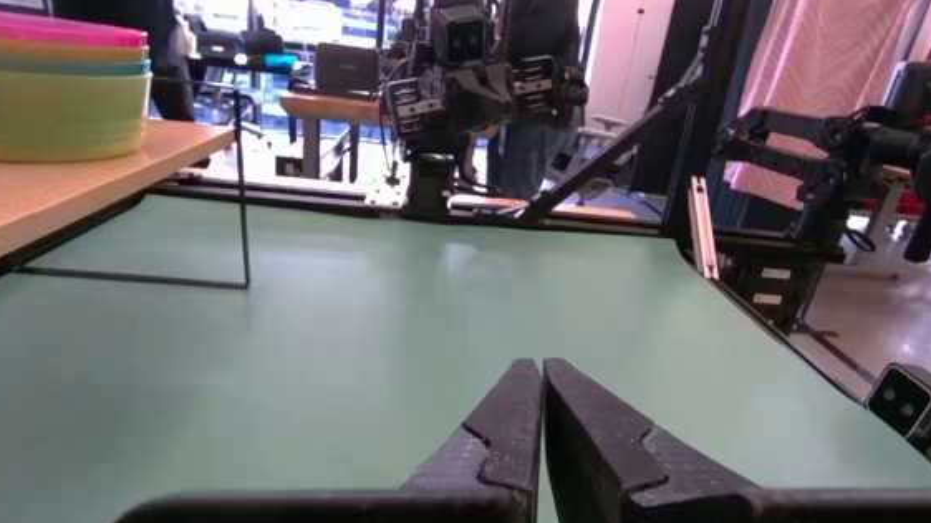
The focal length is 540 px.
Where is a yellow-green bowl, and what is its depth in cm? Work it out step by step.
Position in the image: (33, 118)
Opposite edges: (49, 161), (53, 75)
Apparent size = sqrt((53 - 49)**2 + (161 - 75)**2) = 86 px
True size ~ 4.6 cm
Depth = focal length * true size / apparent size = 540 * 4.6 / 86 = 28.9 cm
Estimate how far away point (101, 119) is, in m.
0.299
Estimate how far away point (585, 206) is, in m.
0.869
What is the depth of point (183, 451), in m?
0.304
